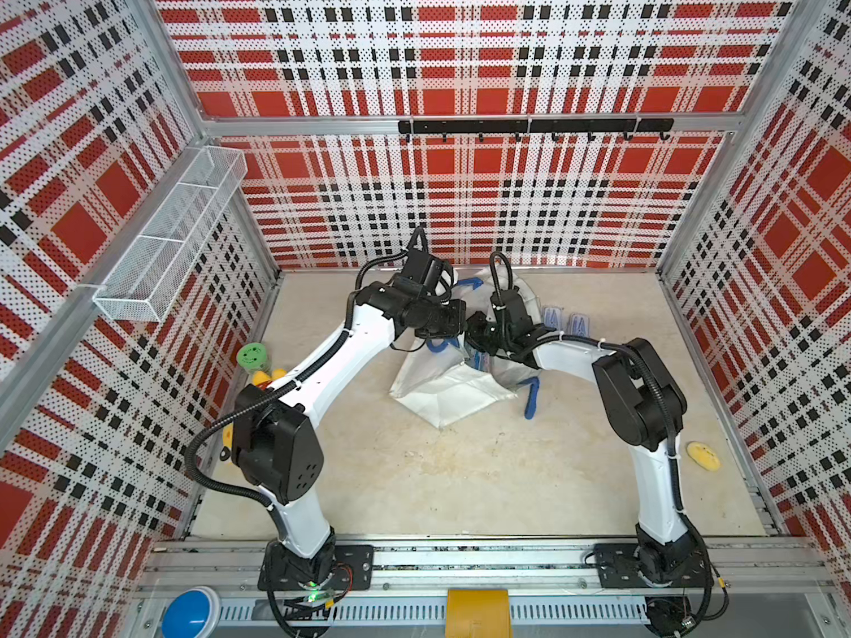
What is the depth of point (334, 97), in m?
0.88
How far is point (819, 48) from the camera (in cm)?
74.7
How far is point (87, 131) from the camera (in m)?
0.65
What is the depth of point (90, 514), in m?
0.65
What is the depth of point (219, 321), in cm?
100.7
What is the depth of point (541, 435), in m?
0.92
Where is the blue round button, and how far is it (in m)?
(198, 603), 0.702 m
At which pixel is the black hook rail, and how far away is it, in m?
(480, 127), 0.885 m
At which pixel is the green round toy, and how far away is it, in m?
(252, 356), 0.995 m
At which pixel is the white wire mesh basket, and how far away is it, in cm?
(141, 286), 69.5 cm
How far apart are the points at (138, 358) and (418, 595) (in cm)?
65.6
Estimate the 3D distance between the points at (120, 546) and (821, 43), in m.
1.51
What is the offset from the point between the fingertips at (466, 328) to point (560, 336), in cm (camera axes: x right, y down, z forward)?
15.5, 0.7, -13.7
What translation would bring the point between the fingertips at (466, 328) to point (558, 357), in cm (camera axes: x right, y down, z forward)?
15.0, 4.3, -14.2
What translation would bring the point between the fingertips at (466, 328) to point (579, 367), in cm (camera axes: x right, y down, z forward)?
17.2, 5.3, -18.8
